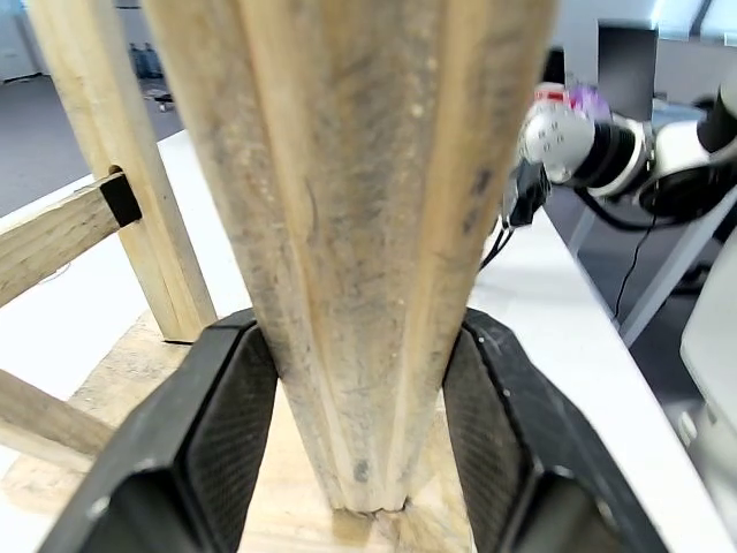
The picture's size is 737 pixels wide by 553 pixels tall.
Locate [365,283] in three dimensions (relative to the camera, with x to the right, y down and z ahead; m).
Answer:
(0.000, -0.002, 0.071)

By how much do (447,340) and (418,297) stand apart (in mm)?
12

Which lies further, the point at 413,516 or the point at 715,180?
the point at 715,180

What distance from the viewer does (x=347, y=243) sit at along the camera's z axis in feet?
0.212

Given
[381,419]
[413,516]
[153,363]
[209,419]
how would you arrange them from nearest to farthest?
[209,419] < [381,419] < [413,516] < [153,363]

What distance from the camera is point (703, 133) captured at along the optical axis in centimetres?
30.8

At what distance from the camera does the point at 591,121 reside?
1.048 ft

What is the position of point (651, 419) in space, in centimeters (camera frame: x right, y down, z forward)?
(20.7, 9.2, 25.5)

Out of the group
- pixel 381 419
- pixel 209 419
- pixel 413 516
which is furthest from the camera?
pixel 413 516

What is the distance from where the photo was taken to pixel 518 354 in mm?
72

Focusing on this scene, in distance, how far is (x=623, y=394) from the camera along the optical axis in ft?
0.890

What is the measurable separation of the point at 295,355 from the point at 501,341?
4.3cm

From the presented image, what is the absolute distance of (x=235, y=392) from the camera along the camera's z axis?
67mm

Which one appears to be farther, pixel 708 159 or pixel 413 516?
pixel 708 159

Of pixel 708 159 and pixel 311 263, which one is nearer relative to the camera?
pixel 311 263

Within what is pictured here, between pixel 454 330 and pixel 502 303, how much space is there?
29.2cm

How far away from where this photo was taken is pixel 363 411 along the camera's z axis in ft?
0.315

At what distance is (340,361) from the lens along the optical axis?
83 mm

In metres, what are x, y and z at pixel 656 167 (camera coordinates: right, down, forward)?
(0.275, -0.121, 0.332)

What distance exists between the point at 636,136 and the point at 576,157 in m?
0.061

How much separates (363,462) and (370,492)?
0.036 m

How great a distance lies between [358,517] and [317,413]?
99mm

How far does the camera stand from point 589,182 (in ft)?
1.137
